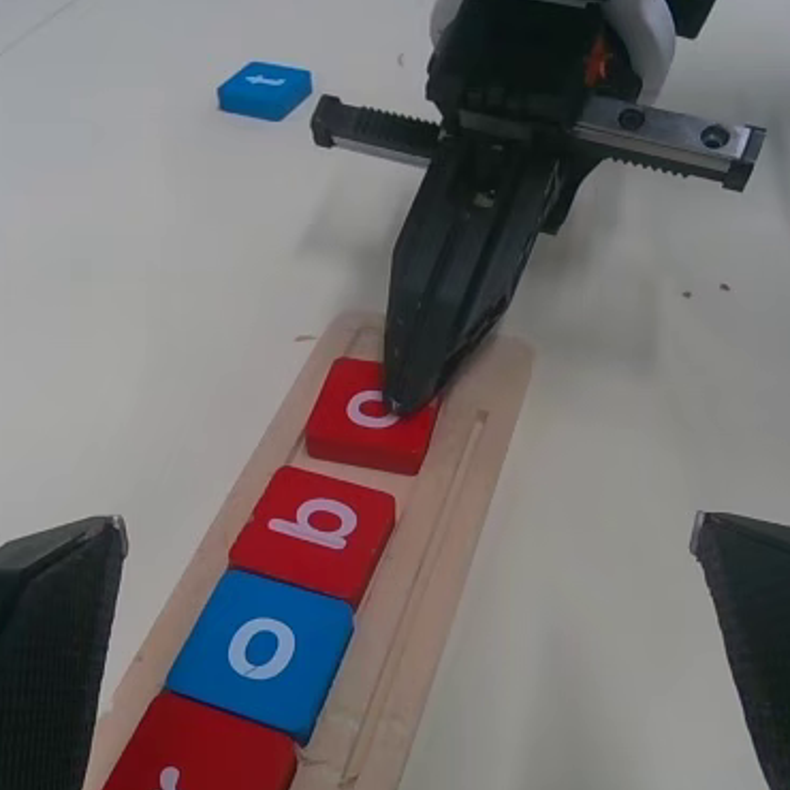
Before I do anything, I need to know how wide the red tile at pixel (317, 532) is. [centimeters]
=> 3.1 cm
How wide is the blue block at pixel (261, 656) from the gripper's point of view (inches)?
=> 1.2 in
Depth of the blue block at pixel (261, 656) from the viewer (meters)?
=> 0.170 m
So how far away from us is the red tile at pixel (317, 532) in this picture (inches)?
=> 7.5 in
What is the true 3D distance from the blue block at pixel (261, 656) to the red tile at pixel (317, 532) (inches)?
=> 1.3 in
